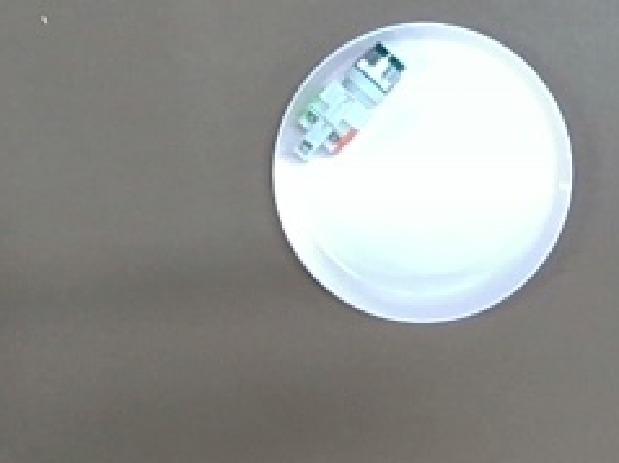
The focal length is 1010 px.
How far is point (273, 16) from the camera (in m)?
0.625
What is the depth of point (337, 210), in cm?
63.3
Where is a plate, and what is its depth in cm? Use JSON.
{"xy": [441, 205], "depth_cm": 63.0}
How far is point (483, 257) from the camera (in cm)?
63.3
